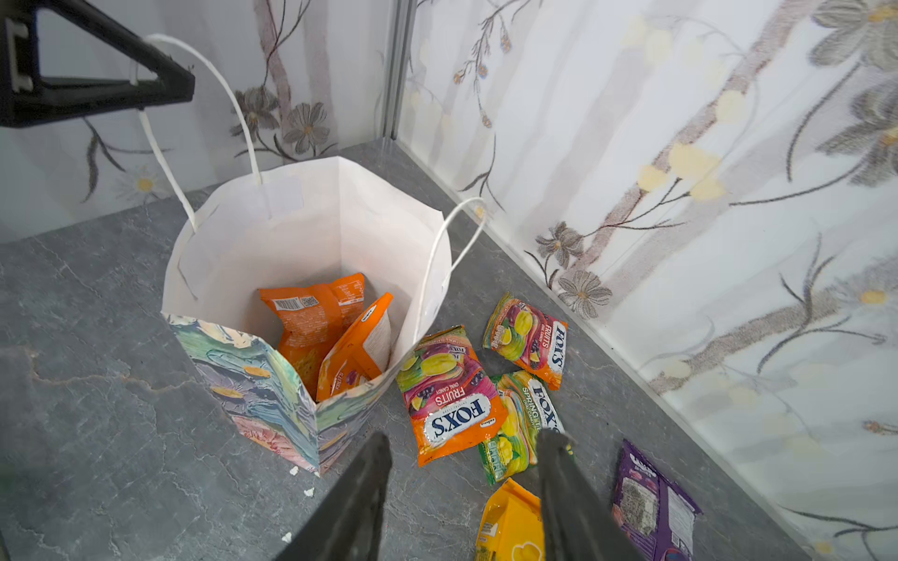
distance left right from fingers to the yellow mango packet at (x=510, y=538)? right: 5.7 centimeters
how far forward must the claw go to be level with the orange packet at (x=319, y=310) 22.9 centimeters
In the tool frame, what's the up-or-down component of the offset to the yellow mango packet at (x=510, y=538) from the tool axis? down: 31.4 centimeters
Would the gripper have to move left or right to meet the orange packet at (x=319, y=310)? left
Quick check: fingertips to the yellow mango packet at (x=510, y=538), along the approach axis, how far? 12.8 centimeters
